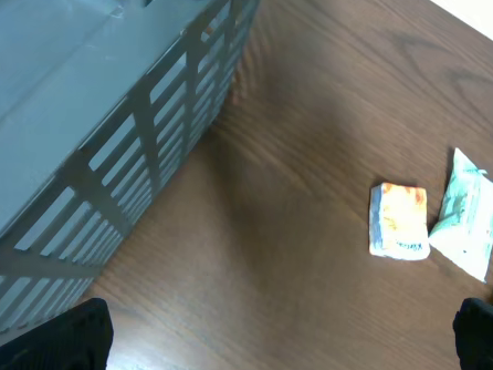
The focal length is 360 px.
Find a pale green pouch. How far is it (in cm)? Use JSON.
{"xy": [462, 235], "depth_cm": 36.3}
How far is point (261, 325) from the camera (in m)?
0.33
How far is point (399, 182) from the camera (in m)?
0.41
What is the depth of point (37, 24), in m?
0.33
